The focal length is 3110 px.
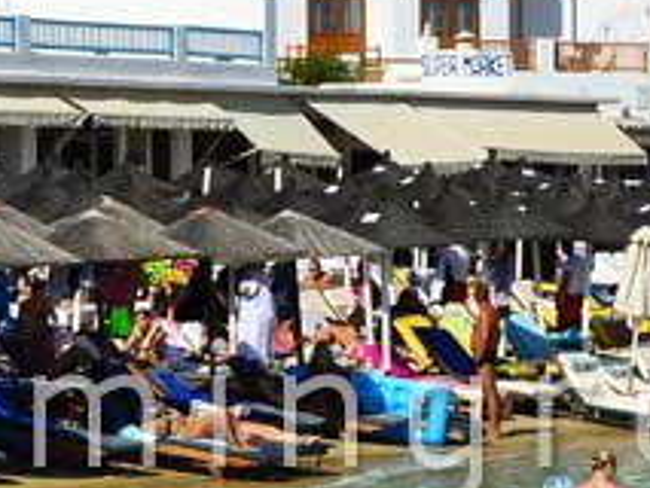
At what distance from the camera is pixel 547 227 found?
3134 centimetres

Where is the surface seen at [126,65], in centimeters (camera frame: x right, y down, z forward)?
(-252, -228, 4026)

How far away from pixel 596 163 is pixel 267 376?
62.4 ft

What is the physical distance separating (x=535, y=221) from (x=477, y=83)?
57.2 ft

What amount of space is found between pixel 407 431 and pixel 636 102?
2754 cm

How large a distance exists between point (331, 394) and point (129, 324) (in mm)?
4308

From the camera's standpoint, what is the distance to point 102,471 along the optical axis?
941 inches

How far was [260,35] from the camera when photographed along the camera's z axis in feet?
141

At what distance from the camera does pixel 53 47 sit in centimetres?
3930

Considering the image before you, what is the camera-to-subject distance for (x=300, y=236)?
25960mm

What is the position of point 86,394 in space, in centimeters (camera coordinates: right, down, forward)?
(-182, 116, 2412)

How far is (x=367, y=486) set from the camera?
2424cm

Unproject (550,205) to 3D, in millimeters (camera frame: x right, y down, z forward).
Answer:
(2385, -407, 32860)

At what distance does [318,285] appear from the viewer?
3373 cm

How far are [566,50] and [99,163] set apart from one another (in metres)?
15.2

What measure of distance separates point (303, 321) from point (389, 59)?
2299cm

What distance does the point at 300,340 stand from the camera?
29631 millimetres

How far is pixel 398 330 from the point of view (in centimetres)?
2977
